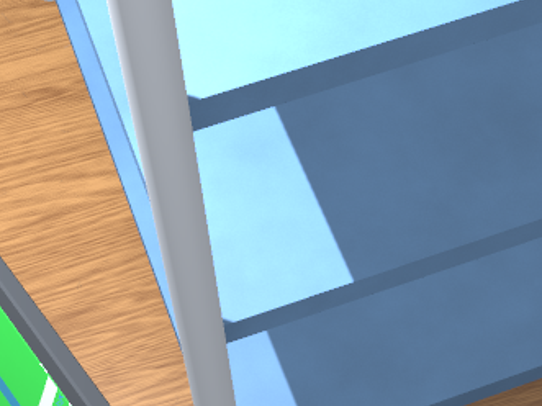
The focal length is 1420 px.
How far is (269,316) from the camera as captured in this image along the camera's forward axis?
0.562m

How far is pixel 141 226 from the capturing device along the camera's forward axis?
0.752 m

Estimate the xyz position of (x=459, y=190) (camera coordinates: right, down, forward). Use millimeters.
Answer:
(77, -5, 584)

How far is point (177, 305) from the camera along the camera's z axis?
0.521m

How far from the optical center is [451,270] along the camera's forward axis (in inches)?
28.69

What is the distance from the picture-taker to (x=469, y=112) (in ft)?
1.987

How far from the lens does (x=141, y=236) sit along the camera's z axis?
75.2 centimetres

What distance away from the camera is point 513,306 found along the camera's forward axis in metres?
0.715

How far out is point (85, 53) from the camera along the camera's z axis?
0.820 metres

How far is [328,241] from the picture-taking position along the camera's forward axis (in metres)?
0.573
